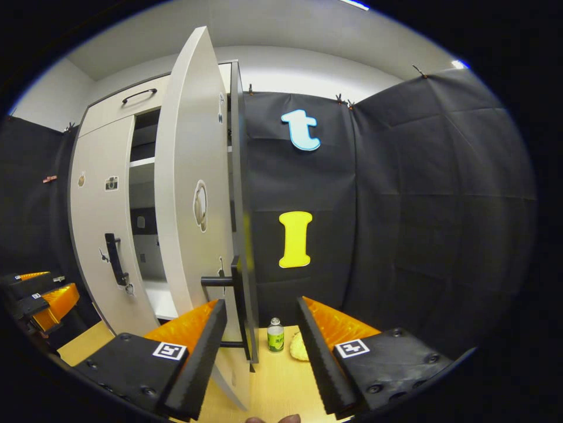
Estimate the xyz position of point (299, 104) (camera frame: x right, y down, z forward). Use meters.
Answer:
(0.107, -0.577, 0.676)

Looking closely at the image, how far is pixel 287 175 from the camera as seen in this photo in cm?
69.1

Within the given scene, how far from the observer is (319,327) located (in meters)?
0.083

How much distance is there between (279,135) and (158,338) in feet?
2.432

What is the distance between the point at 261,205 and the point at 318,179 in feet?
0.900

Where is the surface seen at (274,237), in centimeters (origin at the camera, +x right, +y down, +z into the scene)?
(-2.6, 11.3, 69.3)

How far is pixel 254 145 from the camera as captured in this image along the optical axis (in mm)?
630

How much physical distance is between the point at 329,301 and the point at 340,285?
0.116m

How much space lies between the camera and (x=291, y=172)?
698 millimetres

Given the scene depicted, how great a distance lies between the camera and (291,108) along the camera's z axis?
66.1 centimetres

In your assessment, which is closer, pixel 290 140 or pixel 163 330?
pixel 163 330

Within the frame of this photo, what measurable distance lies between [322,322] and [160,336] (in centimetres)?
10.2

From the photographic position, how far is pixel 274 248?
698mm

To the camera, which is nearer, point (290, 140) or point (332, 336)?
point (332, 336)

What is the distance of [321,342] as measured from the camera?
0.217 ft

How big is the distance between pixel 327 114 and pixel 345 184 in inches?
15.91

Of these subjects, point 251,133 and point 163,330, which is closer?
point 163,330

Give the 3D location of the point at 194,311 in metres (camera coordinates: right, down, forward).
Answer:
(-0.059, 0.080, 0.095)

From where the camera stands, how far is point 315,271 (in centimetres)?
77.2

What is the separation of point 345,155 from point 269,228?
0.512 m

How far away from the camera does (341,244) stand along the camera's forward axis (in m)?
0.780
